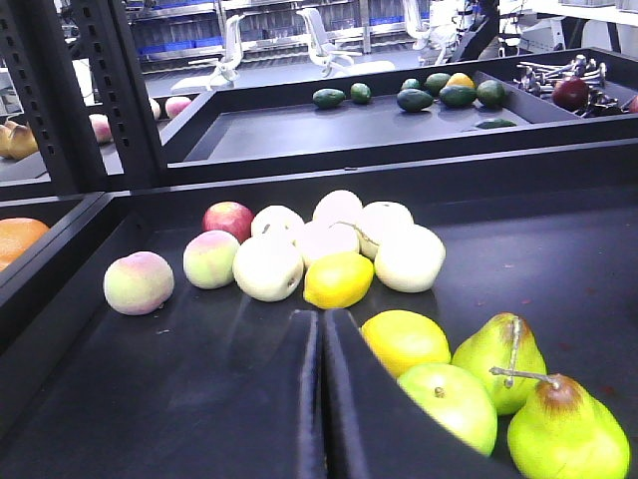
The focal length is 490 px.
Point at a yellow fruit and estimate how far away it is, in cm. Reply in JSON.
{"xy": [340, 276], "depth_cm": 56.2}
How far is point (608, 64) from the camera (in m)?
1.393
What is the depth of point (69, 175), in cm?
85.8
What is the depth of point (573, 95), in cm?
113.9
